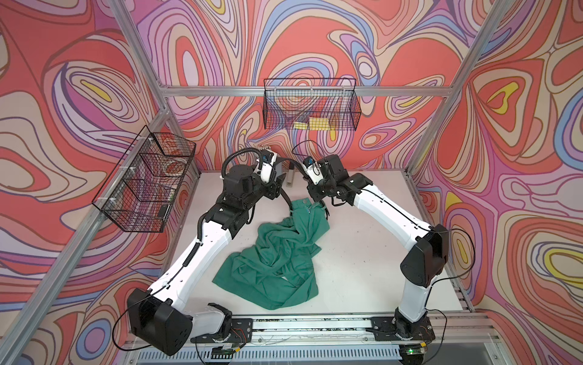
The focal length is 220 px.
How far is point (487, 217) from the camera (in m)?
0.766
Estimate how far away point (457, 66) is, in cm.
85.9
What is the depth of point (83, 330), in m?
0.587
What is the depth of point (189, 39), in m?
0.791
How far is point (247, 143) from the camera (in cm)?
113.9
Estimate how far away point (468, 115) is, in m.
0.853
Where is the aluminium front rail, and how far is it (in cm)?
(457, 328), 76.6 cm
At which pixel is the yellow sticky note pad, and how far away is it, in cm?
(314, 126), 85.4 cm
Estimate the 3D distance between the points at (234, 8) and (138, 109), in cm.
48.6
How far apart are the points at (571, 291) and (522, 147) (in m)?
0.387
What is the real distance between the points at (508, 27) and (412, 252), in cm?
80.5
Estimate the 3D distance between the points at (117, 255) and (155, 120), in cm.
51.7
